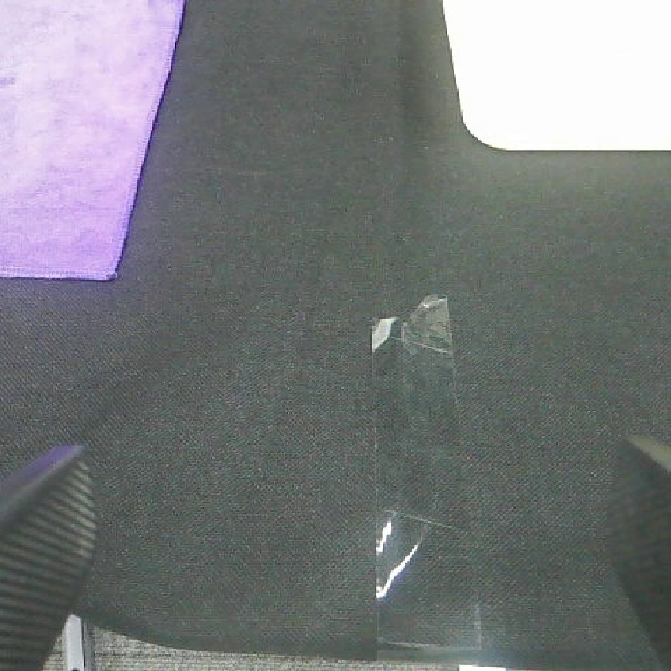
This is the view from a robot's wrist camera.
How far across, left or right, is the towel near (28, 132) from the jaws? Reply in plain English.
Approximately 20.6 cm to the left.
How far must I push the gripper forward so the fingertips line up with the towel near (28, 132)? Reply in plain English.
I'd say 38.5 cm.
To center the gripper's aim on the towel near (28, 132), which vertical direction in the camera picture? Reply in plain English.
Camera frame says up.
